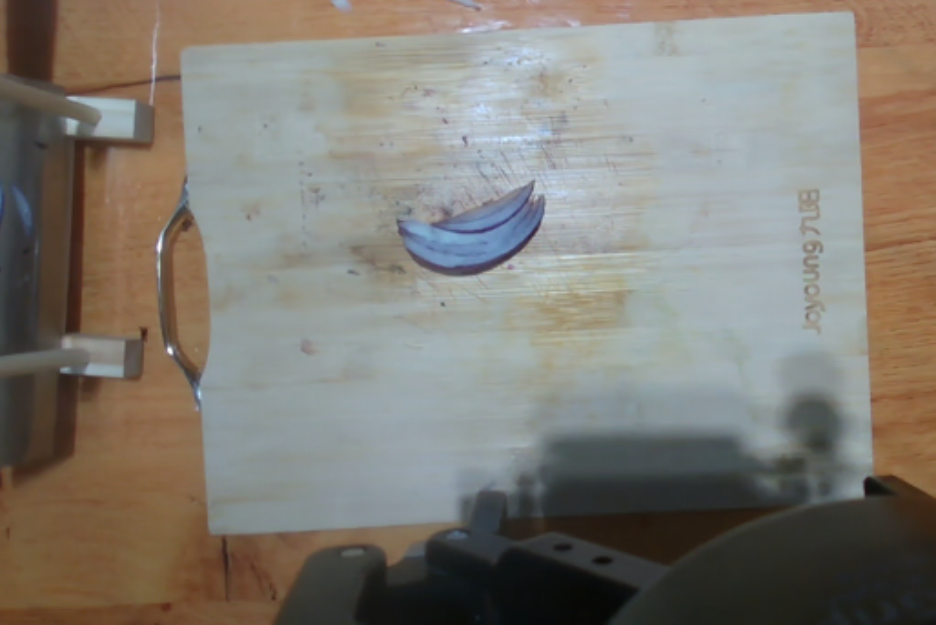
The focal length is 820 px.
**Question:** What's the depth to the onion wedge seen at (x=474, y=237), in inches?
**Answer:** 15.8 in

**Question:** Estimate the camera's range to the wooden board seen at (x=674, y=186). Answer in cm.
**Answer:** 40.5 cm

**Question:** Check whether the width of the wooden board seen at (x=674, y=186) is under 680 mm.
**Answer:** Yes

